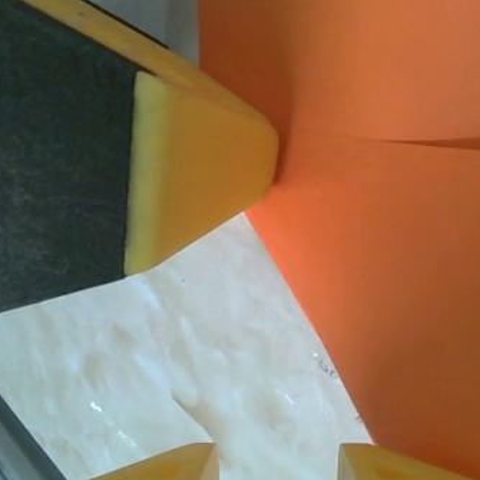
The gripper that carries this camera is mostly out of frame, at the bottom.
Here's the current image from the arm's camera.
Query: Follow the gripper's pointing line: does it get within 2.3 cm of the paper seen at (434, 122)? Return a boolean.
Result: False
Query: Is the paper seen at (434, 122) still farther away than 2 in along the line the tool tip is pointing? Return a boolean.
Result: False
